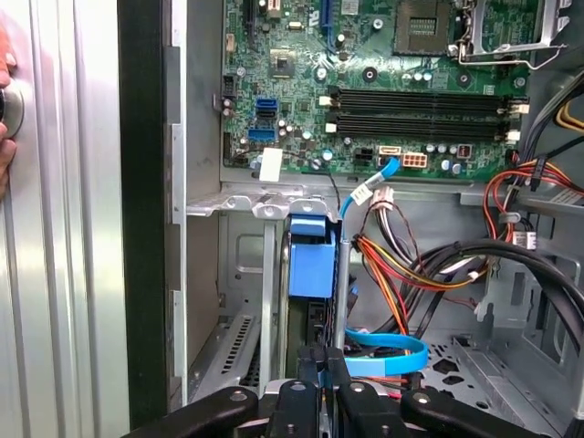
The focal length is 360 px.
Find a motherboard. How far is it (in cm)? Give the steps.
Location: (348, 86)
Edge pixels: (223, 81), (525, 92)
Size in the image = √((525 - 223)² + (92 - 81)²) = 302 px
Physical size ≈ 24.2 cm
Distance = focal length · physical size / size in the image = 360 · 24.2 / 302 = 28.8 cm
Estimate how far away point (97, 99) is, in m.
0.324
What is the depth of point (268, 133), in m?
0.300
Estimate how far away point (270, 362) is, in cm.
18.8
